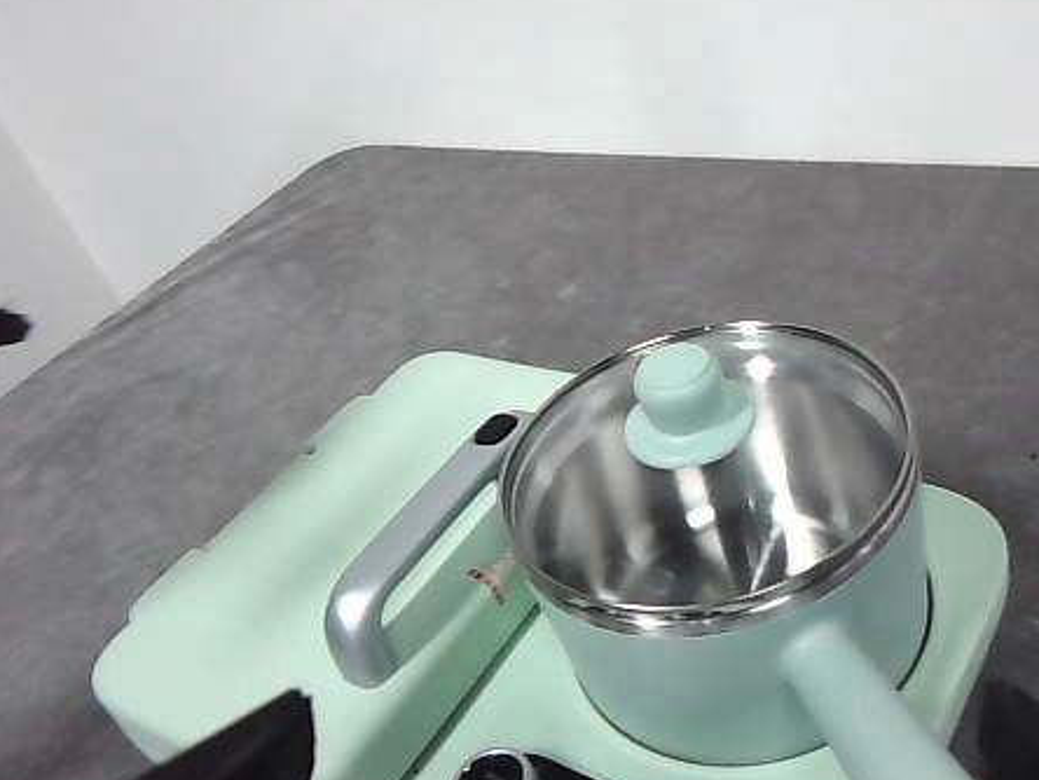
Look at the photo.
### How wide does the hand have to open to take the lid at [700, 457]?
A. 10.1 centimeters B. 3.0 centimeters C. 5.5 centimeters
A.

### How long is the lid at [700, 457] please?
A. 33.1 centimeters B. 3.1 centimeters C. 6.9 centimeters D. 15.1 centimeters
D.

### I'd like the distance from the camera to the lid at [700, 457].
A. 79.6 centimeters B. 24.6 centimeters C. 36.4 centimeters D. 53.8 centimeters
C.

